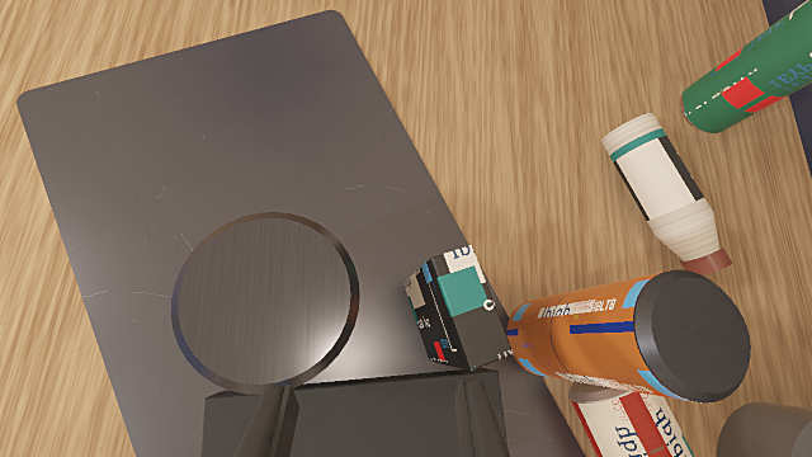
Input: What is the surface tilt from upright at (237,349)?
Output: 90°.
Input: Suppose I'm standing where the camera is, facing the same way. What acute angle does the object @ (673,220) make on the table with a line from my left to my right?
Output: 67°.
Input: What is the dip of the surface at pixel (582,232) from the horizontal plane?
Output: 0°.
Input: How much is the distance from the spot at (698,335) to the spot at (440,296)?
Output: 0.108 metres.
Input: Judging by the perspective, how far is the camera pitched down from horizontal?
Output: 71°.
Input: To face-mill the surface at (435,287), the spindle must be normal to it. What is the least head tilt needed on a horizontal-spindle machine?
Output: 1°.
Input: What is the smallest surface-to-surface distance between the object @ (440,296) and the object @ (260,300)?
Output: 0.039 metres.
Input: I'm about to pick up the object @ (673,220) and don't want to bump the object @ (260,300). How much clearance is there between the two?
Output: 0.242 metres.
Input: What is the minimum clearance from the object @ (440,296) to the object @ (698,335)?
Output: 0.035 metres.
